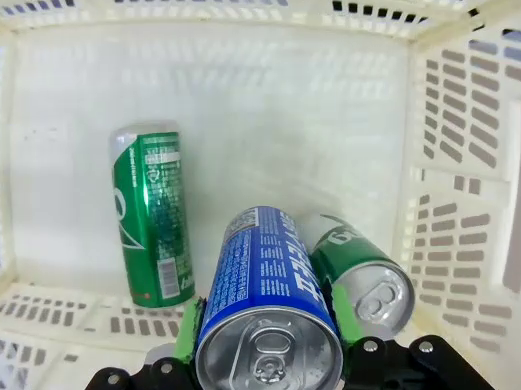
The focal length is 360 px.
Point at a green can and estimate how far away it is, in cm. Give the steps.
Pixel: (151, 221)
Opposite edges: (119, 223), (185, 217)
Apparent span = √((185 - 119)² + (223 - 217)²) = 66 px
True span ≈ 4.8 cm
Distance from the camera = focal length · true span / apparent span = 360 · 4.8 / 66 = 26.2 cm
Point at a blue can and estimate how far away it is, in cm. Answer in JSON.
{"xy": [272, 296], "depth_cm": 10.5}
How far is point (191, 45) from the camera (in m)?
0.277
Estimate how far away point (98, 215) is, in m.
0.289
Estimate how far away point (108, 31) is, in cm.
27.0
